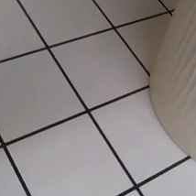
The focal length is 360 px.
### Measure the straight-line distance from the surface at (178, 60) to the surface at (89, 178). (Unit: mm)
approx 147 mm

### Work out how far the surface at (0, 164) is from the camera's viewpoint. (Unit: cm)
It's roughly 35.6 cm from the lens.

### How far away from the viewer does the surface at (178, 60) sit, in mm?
I'd say 335 mm.

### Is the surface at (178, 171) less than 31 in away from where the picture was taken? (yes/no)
Yes

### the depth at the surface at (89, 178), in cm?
I'd estimate 36.6 cm.

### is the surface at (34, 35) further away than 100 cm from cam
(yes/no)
No

